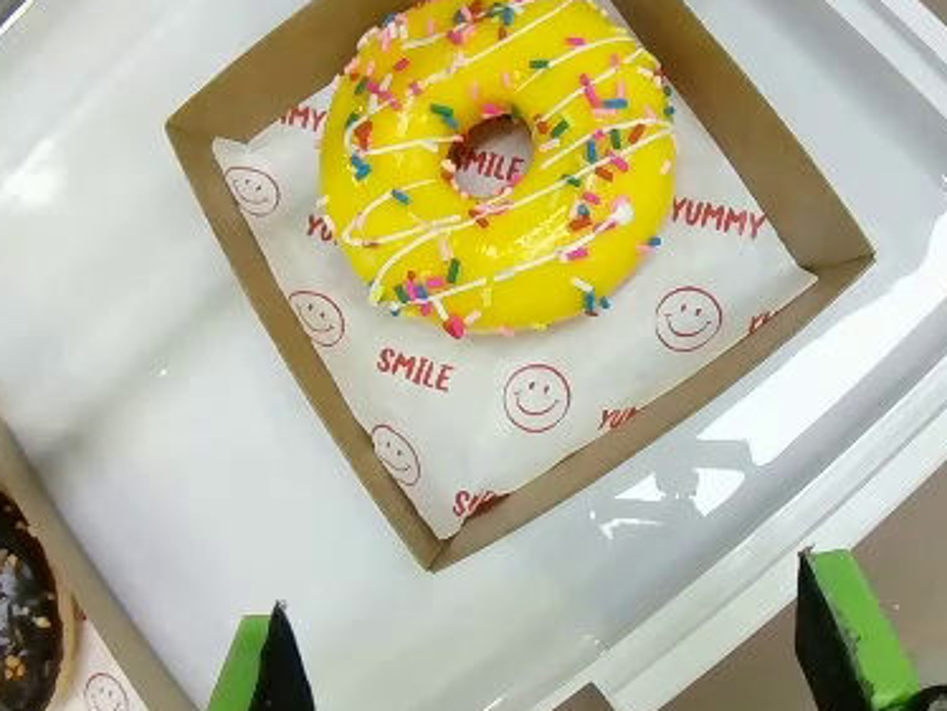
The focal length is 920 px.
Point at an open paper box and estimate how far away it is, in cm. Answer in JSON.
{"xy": [538, 408], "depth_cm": 24.1}
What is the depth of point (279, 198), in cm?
25.9
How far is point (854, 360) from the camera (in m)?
0.23
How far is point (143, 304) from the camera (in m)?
0.26
